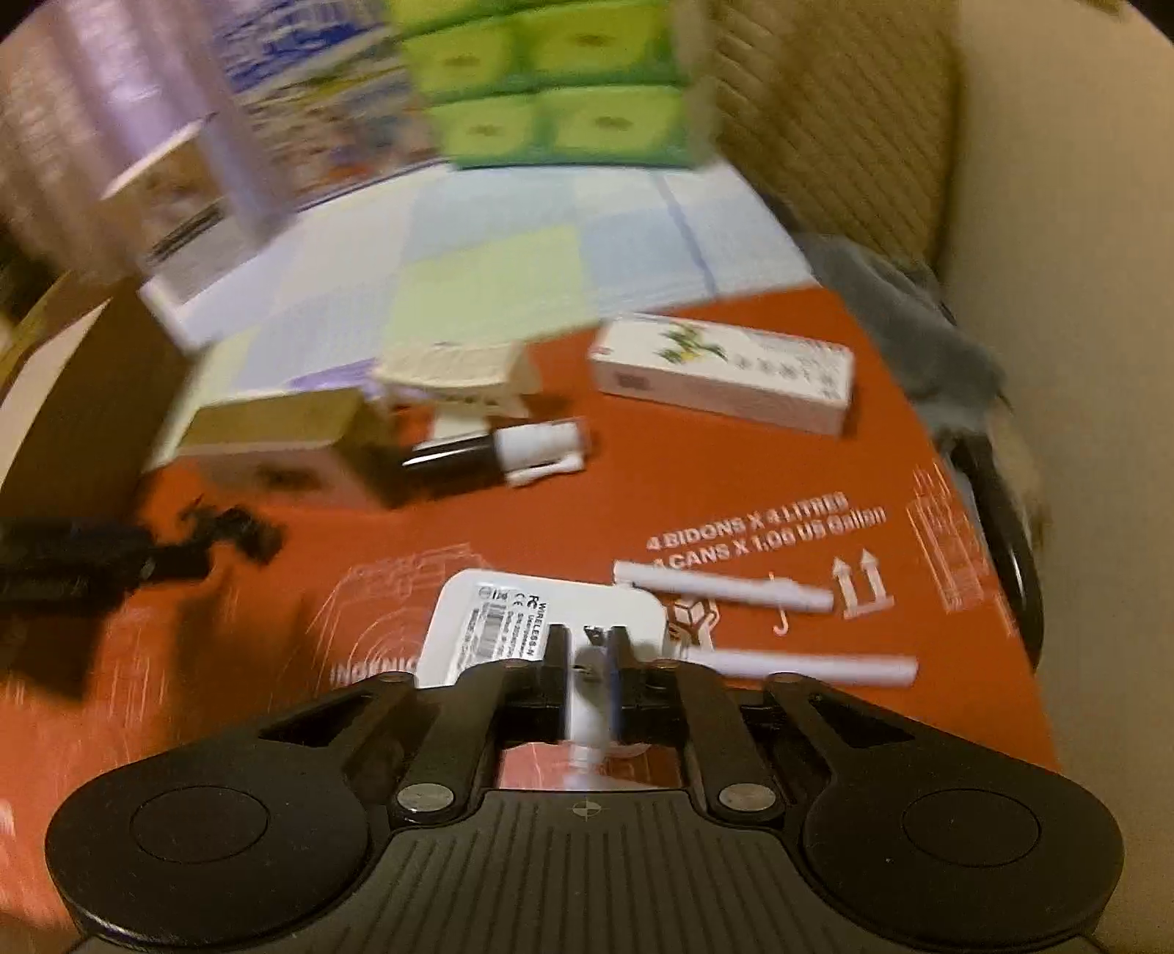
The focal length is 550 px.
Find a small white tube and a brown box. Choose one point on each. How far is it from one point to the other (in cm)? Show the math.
Small white tube: pixel (784, 594), depth: about 21.2 cm
Brown box: pixel (320, 448), depth: about 23.5 cm
Difference in the image plane: about 21.4 cm
Depth difference = 23.5 - 21.2 = 2.3 cm
Straight-line distance = sqrt(difference in the image plane^2 + depth difference^2) = sqrt(21.4^2 + 2.3^2) = 21.5 cm
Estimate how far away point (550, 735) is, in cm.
9.2
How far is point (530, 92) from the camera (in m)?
0.38
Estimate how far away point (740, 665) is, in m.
0.20
